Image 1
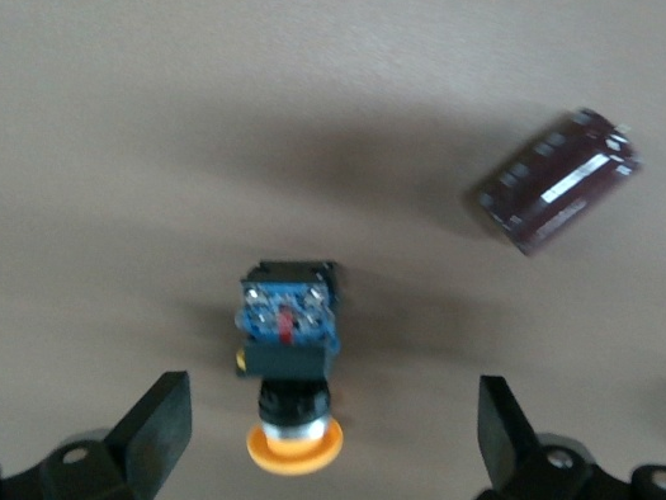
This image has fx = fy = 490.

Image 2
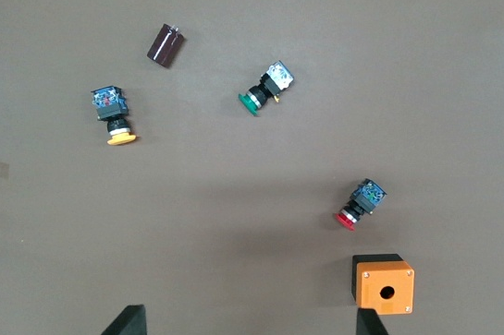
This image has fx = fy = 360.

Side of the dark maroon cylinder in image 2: left.
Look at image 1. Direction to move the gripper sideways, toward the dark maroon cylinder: right.
